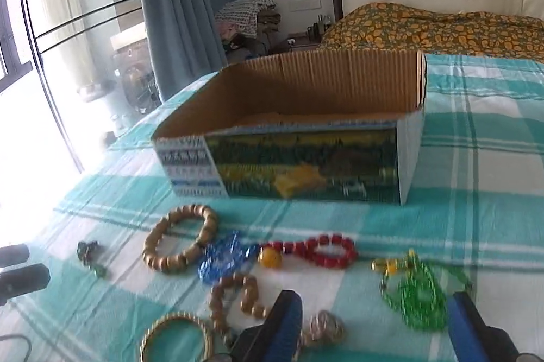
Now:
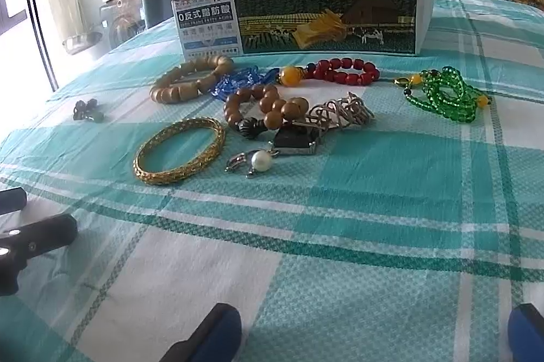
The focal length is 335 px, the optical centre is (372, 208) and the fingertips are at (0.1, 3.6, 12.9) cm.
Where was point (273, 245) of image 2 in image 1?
out of view
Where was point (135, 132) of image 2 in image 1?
[136, 309]
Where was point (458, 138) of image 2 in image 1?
[425, 356]
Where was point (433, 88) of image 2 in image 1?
[406, 290]
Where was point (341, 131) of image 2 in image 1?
[314, 351]
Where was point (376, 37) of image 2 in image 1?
[358, 190]
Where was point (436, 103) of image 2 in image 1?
[408, 309]
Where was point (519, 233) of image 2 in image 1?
out of view
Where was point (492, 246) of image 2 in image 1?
out of view
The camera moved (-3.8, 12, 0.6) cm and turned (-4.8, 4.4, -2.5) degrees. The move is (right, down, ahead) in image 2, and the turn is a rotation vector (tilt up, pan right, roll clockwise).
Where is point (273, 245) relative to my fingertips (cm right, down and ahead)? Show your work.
Same point in image 1: out of view, so can't triangulate
Estimated depth ≈ 13.9 cm
Right of the camera ≈ -4.3 cm
Down from the camera ≈ 1.6 cm
Offset = (right, down, depth) - fingertips = (-4.3, 1.6, 13.9) - (0.1, 3.6, 12.9) = (-4.4, -2.0, 1.0) cm
Is that point where the fingertips would close? maybe
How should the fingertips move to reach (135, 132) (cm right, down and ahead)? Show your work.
Same point in image 1: (136, 309)
Lens distortion: too large to triangulate
Estimated depth ≈ 21.2 cm
Right of the camera ≈ -18.8 cm
Down from the camera ≈ -6.0 cm
Offset = (right, down, depth) - fingertips = (-18.8, -6.0, 21.2) - (0.1, 3.6, 12.9) = (-18.9, -9.6, 8.3) cm
Is that point where the fingertips would close? no
